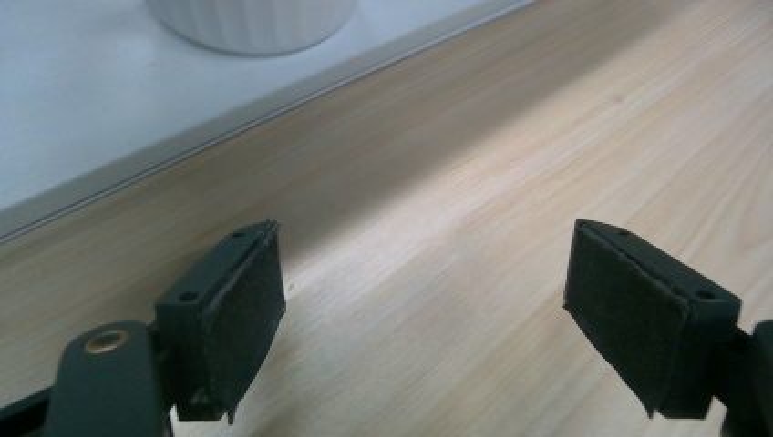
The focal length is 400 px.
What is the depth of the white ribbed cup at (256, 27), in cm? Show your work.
Physical size: about 6.2 cm
Opposite edges: (170, 27), (340, 27)
Size in pixels = 340 - 170 = 170 px
Depth = focal length * physical size / size in pixels = 400 * 6.2 / 170 = 14.6 cm
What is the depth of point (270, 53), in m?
0.147
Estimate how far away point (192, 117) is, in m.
0.130
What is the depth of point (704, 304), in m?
0.062
